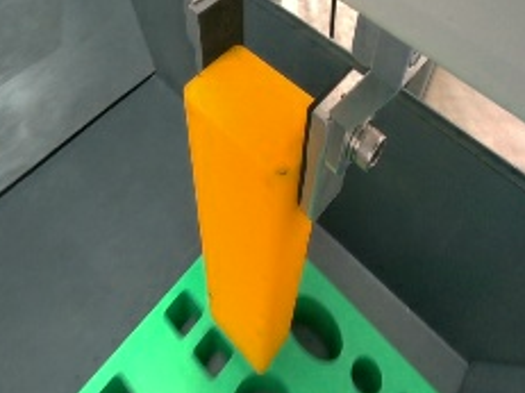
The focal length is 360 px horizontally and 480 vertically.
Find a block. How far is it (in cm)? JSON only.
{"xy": [246, 119], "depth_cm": 13.5}
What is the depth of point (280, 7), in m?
0.358
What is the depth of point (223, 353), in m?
0.346
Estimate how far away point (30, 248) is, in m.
0.405
